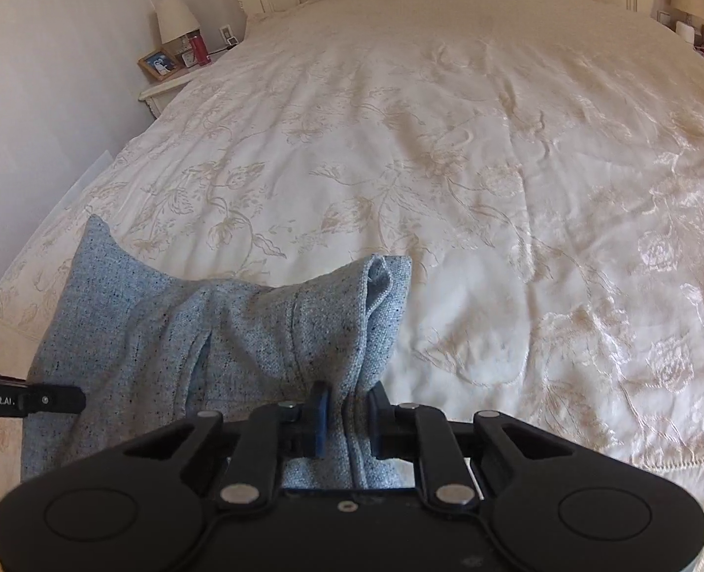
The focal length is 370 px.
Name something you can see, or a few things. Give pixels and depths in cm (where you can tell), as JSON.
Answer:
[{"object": "nightstand", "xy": [168, 82], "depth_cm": 144.1}, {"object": "pants", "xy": [241, 331]}]

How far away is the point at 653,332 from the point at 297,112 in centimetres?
61.6

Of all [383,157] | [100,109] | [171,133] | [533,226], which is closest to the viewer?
[533,226]

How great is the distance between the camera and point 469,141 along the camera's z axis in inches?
17.07

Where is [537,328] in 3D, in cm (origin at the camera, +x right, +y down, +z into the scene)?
(14.9, 3.3, 26.9)

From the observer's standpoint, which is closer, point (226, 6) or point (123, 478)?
point (123, 478)

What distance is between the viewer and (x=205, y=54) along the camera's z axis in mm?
1371

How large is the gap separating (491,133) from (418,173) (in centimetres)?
13.2

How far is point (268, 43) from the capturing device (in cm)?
108.6

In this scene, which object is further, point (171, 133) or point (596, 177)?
point (171, 133)

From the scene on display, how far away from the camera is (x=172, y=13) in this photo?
1.325m

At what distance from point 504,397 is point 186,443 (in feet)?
0.750

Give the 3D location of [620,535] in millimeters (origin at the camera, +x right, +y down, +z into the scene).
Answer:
(43, 39, 36)

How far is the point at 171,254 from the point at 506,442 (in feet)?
1.469

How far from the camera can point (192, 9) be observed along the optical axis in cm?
142.9

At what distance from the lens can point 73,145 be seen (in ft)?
3.925

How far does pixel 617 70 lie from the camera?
550 millimetres

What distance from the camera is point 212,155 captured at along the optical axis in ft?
1.866
